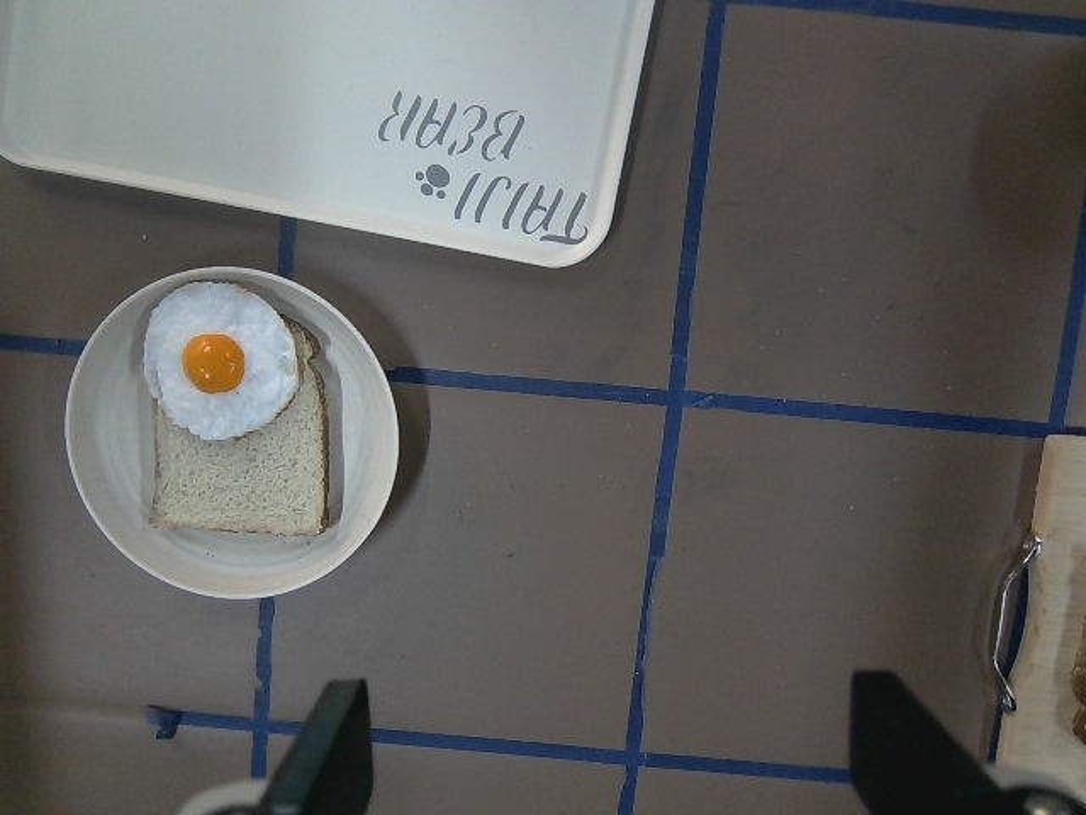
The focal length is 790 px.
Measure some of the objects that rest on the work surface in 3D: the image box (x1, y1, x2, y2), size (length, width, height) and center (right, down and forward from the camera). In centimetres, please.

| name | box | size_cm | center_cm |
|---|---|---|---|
| white plate | [64, 267, 399, 598] | [19.4, 19.2, 2.6] | [-18.4, 1.7, 47.9] |

